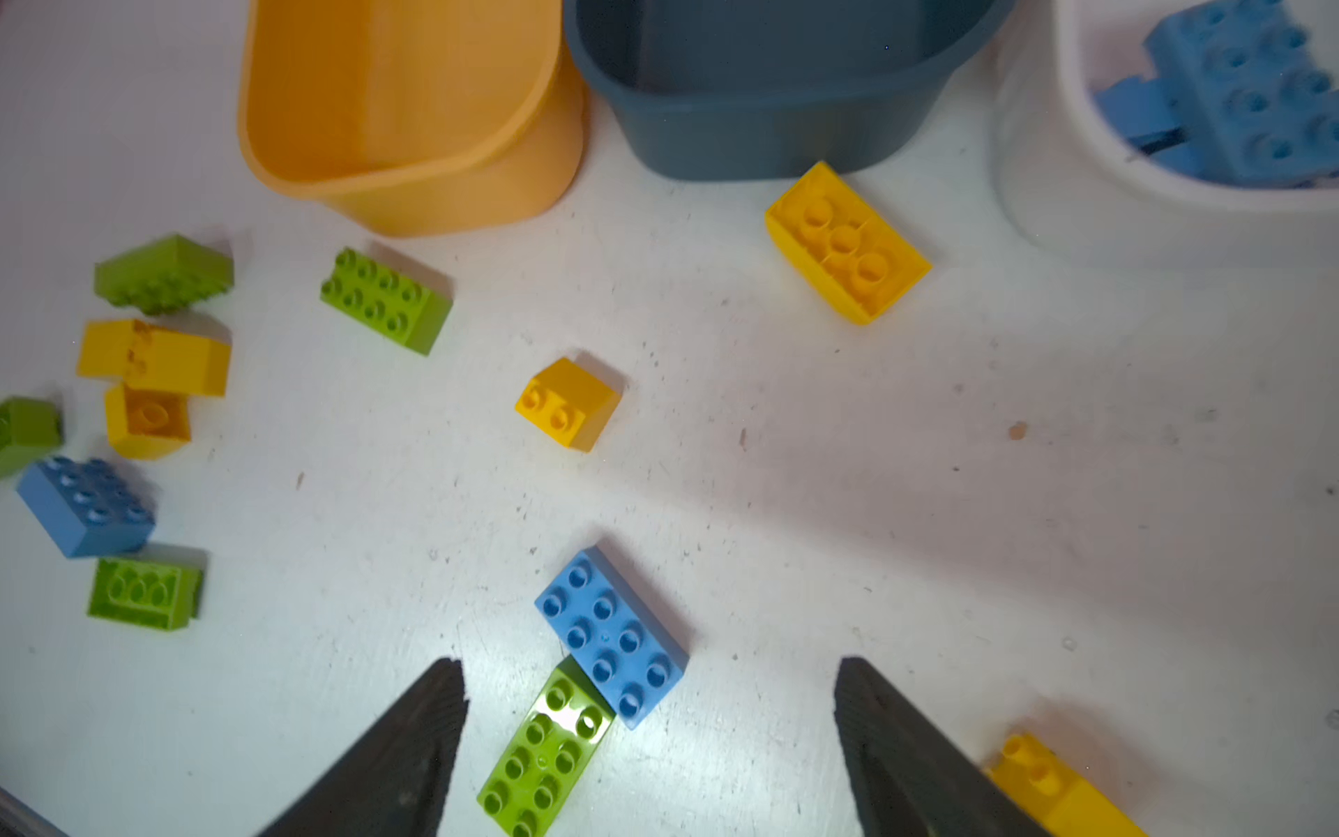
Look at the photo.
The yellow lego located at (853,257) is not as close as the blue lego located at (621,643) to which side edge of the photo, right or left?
Left.
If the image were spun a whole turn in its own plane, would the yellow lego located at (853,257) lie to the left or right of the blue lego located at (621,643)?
Right.
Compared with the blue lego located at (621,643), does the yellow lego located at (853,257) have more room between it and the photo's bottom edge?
Yes.
